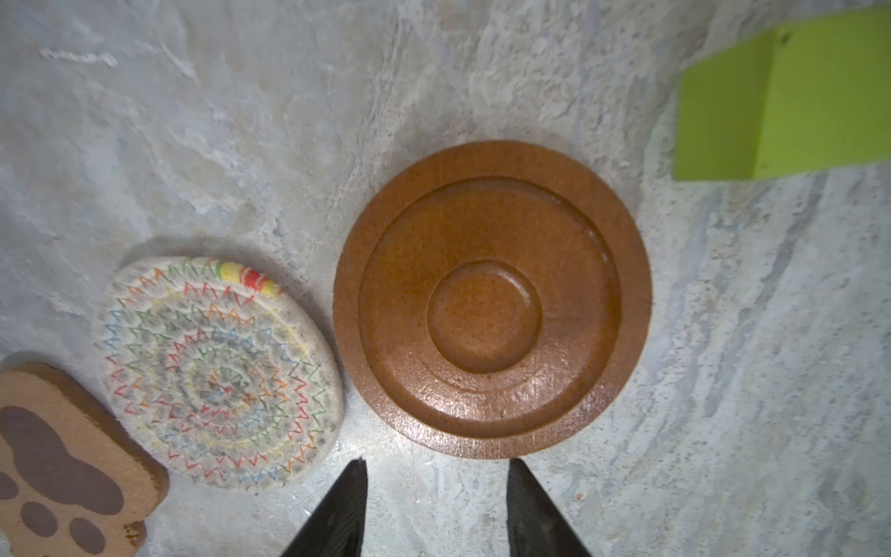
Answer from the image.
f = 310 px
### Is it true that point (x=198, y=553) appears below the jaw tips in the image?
Yes

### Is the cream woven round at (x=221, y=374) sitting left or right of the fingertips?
Left

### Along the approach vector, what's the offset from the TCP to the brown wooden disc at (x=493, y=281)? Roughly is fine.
4 centimeters

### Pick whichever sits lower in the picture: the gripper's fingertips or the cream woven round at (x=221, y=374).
The gripper's fingertips

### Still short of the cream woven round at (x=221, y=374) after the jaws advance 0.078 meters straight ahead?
No

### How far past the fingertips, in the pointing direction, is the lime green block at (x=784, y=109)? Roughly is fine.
2 centimeters

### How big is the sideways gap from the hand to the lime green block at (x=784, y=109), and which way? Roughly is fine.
8 centimeters to the right

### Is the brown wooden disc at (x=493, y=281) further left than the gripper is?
No

